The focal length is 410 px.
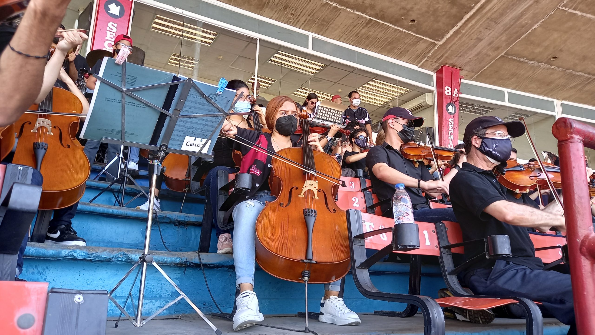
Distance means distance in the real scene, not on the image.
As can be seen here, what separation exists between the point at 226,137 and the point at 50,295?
1.82 meters

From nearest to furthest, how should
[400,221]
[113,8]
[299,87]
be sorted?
1. [400,221]
2. [113,8]
3. [299,87]

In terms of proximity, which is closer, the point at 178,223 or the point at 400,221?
the point at 400,221

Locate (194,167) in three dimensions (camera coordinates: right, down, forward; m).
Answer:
(-0.85, 0.00, 3.40)

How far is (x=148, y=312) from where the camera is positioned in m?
1.98

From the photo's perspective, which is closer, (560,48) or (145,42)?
(145,42)

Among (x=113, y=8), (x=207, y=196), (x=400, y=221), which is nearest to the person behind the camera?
(x=400, y=221)

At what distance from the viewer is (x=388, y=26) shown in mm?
7395

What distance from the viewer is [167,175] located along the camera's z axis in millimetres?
3572

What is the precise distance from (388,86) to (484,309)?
7.15 metres

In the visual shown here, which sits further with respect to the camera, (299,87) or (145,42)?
(299,87)

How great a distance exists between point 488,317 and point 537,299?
1.06ft

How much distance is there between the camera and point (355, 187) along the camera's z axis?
338 cm

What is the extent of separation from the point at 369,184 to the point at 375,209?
473 millimetres

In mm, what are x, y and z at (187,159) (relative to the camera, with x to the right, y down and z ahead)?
(-965, -75, 3611)

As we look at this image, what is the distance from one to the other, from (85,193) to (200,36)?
430cm

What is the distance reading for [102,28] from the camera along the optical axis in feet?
18.6

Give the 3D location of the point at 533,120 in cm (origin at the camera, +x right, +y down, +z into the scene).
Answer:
(553, -110, 964)

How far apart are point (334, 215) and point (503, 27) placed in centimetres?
679

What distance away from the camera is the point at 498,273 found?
1935 millimetres

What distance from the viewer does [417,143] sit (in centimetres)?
354

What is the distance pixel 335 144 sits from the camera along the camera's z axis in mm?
4316

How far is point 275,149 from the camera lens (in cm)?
275
